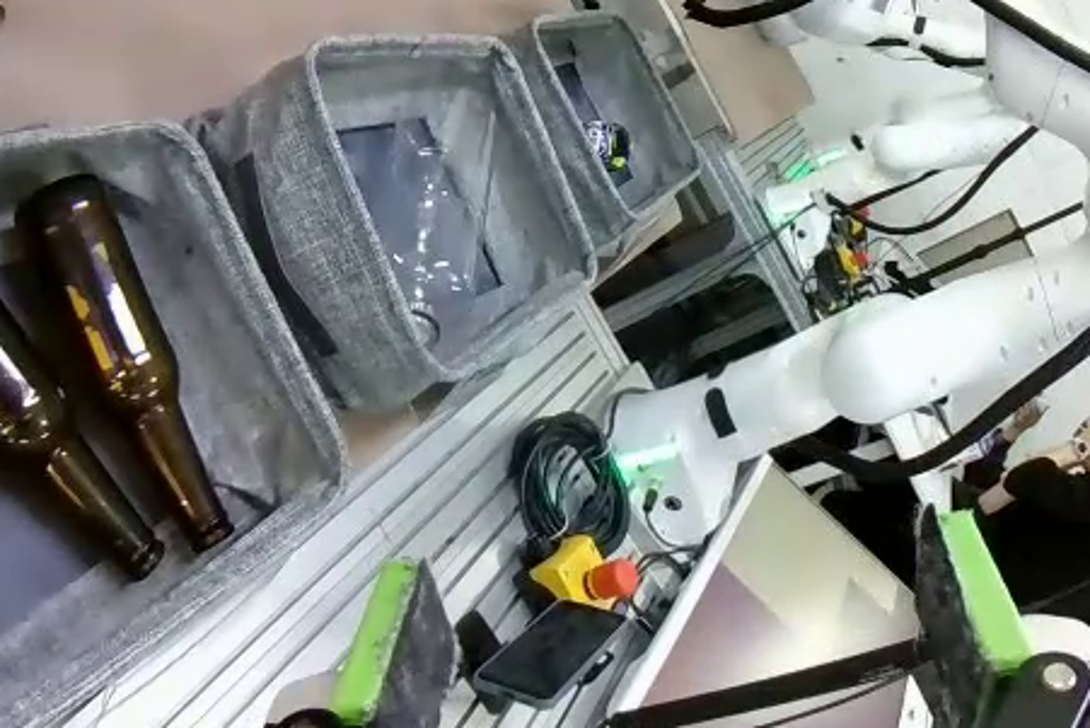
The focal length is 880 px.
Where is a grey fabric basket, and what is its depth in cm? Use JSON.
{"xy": [380, 349], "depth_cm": 49.5}
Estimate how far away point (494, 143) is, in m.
0.731
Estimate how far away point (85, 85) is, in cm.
43.8
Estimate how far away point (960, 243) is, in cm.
303.3
